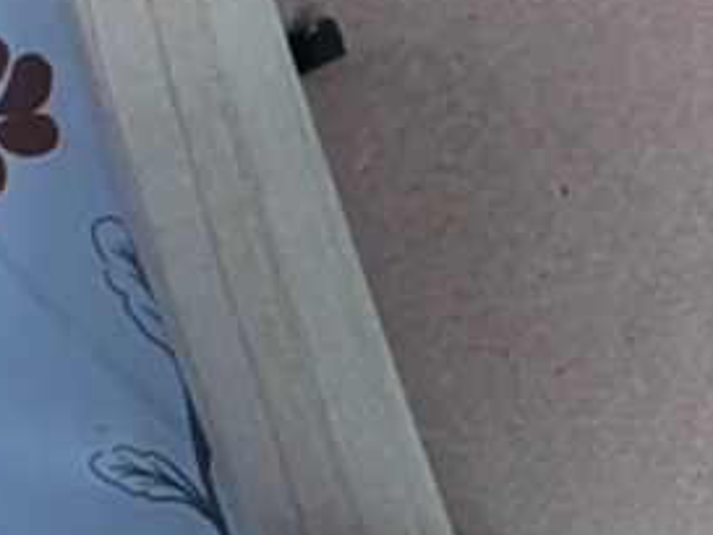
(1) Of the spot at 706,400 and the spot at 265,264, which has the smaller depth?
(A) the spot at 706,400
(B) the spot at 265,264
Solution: B
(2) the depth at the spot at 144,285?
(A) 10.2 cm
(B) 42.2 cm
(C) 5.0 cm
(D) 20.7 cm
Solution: A
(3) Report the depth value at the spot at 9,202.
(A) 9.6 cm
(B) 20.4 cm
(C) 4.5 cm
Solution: A
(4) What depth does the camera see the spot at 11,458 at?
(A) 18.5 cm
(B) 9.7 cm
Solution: B
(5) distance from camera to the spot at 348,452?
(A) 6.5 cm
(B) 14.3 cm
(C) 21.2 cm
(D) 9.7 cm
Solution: D
